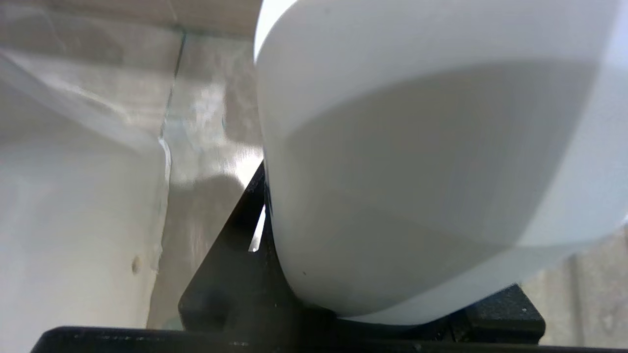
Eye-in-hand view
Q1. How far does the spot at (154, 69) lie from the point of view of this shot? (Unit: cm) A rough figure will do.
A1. Around 38 cm.

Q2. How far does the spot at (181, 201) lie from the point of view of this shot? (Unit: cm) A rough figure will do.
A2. Around 35 cm.

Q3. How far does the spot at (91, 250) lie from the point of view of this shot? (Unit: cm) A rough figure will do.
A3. Around 24 cm.

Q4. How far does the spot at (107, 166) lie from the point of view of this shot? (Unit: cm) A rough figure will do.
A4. Around 25 cm.

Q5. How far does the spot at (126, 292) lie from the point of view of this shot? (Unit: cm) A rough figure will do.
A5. Around 28 cm.

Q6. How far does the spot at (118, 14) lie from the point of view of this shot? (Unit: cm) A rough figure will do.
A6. Around 37 cm.

